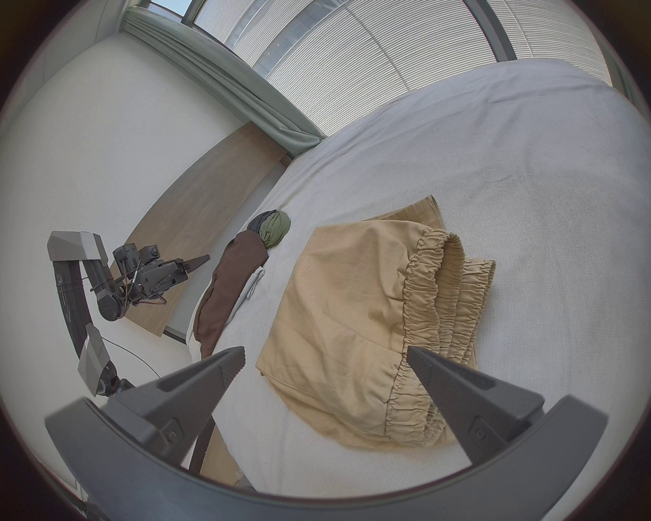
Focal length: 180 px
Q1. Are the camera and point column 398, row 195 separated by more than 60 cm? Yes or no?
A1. No

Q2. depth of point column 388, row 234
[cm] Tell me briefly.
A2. The depth of point column 388, row 234 is 17.6 cm.

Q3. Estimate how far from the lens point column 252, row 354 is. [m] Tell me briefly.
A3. Point column 252, row 354 sits 0.275 m from the camera.

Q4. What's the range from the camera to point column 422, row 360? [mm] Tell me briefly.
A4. The camera is separated from point column 422, row 360 by 72 mm.

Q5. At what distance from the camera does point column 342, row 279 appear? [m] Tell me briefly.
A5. The distance between the lens and point column 342, row 279 is 0.209 m.

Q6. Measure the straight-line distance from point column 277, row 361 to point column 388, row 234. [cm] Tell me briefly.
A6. From point column 277, row 361 to point column 388, row 234 it is 18.7 cm.

